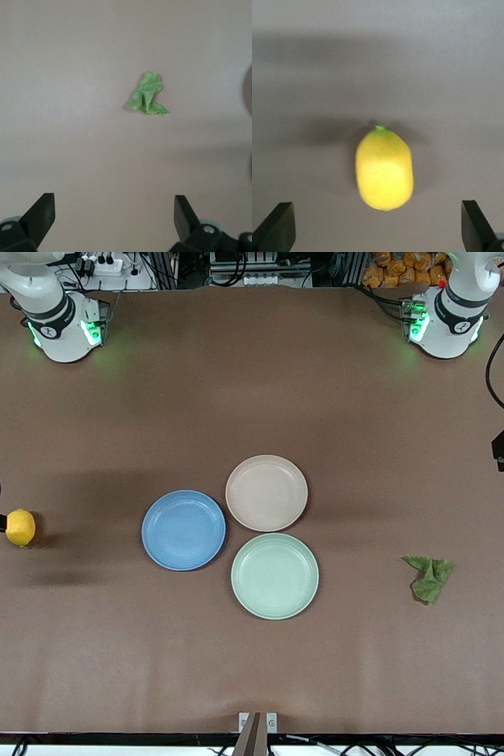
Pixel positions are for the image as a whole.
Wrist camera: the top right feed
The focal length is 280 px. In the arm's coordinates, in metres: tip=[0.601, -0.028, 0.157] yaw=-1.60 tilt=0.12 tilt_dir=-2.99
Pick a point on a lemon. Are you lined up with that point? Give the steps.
Lemon: at (383, 169)
Spot straight below the gripper: (383, 125)
Gap right in the image ≈ 0.001 m
Gap up in the image ≈ -0.029 m
Image right, in the arm's axes = (cos(yaw), sin(yaw)) = (cos(-1.60), sin(-1.60)) = (-0.029, -1.000)
Image up, in the arm's axes = (-sin(yaw), cos(yaw)) = (1.000, -0.029)
Move = gap right × image right + gap up × image up = 0.001 × (-0.029, -1.000) + (-0.029) × (1.000, -0.029) = (-0.029, 0.000) m
Target = tip + move = (0.601, -0.028) + (-0.029, 0.000) = (0.572, -0.028) m
Distance to move = √((-0.029)² + 0.000²) = 0.029 m
Lined up (within 0.02 m)? 0.029 ≥ 0.02, so no
